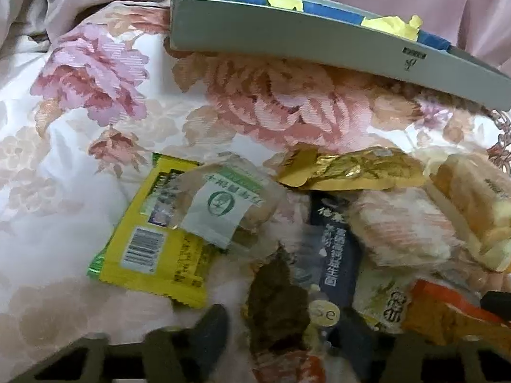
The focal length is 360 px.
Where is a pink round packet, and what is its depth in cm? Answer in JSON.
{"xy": [404, 227], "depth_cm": 20.5}
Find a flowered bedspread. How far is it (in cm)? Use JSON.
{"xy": [17, 198], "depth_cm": 17.7}
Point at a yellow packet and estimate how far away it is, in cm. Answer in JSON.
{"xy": [151, 246], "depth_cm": 16.5}
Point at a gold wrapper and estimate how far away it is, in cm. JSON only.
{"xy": [351, 174], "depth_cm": 24.3}
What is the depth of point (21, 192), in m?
0.181
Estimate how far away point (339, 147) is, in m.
0.296
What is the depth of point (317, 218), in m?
0.224
